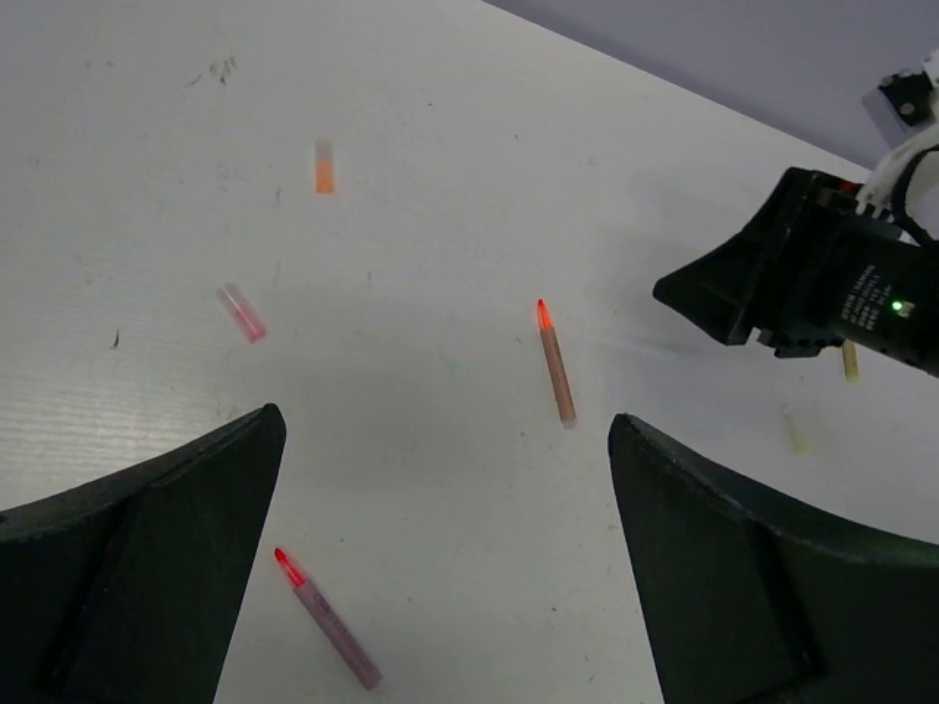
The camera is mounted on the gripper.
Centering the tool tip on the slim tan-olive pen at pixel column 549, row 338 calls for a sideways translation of 70 mm right.
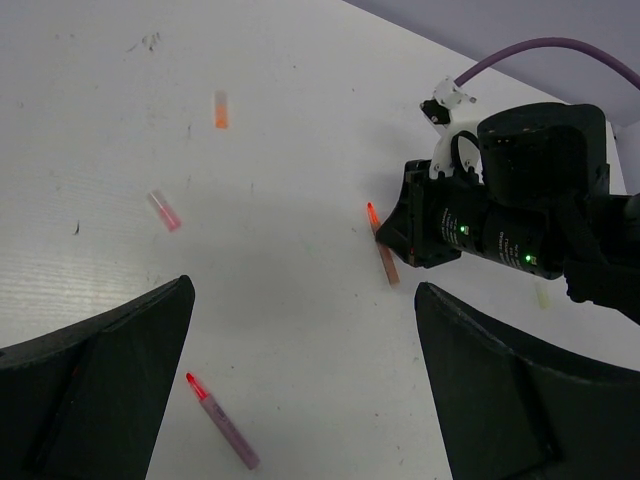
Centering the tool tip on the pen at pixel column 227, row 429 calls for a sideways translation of 74 mm left.
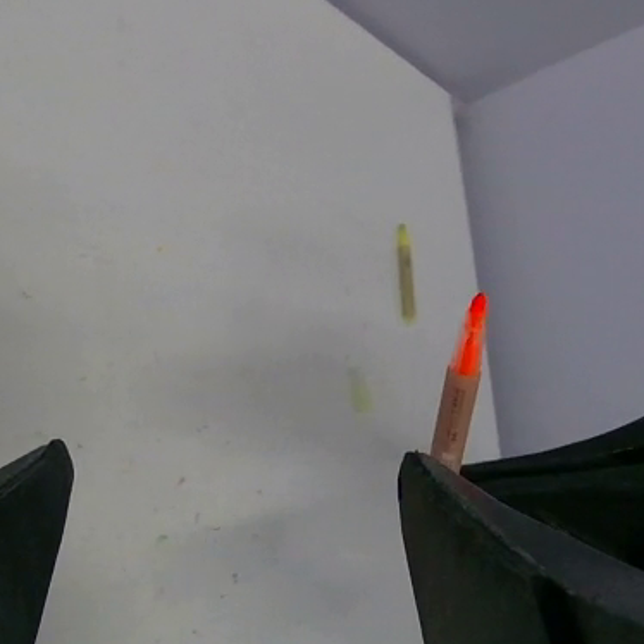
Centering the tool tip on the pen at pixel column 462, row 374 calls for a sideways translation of 71 mm right.
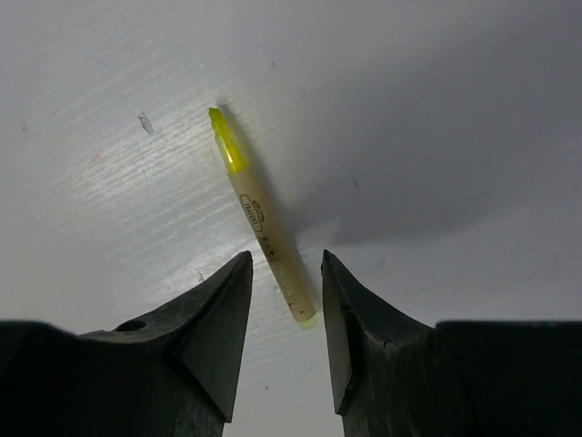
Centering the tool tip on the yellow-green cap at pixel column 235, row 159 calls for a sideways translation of 20 mm left.
